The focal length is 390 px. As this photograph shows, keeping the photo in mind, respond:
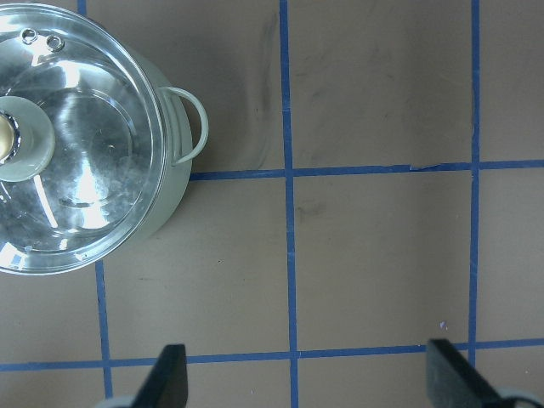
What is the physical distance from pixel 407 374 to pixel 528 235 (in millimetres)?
237

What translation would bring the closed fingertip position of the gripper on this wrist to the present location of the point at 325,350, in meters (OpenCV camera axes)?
(0.052, 0.133, 0.349)

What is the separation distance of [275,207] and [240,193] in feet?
0.153

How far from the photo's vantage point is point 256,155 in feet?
1.580

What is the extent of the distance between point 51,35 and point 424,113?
408mm

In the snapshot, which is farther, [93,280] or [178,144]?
[93,280]

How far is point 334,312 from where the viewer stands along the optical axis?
50.3 centimetres

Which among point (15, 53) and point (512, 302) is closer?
point (15, 53)

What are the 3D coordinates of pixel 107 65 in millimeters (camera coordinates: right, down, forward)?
(-157, -126, 362)

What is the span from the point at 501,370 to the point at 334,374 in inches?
8.70

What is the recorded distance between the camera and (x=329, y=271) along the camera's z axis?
1.634 feet

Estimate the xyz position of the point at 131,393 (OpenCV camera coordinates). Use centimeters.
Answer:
(-19.0, 25.0, 51.0)

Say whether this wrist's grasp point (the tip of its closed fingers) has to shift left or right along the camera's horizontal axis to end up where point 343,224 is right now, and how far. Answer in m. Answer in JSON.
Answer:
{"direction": "right", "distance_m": 0.073}

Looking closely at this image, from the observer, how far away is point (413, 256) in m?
0.498

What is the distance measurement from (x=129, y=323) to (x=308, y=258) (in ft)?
0.798

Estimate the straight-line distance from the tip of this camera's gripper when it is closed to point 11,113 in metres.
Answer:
0.280

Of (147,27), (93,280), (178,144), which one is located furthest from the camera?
(93,280)

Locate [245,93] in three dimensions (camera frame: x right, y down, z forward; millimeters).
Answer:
(-39, -131, 474)

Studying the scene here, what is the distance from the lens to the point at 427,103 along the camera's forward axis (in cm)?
47.9

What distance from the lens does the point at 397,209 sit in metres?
0.492

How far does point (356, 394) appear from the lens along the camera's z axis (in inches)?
20.28

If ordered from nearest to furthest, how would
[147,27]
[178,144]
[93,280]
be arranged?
[178,144]
[147,27]
[93,280]

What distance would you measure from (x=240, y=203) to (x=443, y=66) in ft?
0.974

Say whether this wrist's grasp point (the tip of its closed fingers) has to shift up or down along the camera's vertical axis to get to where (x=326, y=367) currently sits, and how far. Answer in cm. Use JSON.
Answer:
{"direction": "down", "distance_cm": 15.6}

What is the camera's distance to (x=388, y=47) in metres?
0.471

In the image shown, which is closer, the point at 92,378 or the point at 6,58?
the point at 6,58

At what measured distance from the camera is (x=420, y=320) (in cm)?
50.7
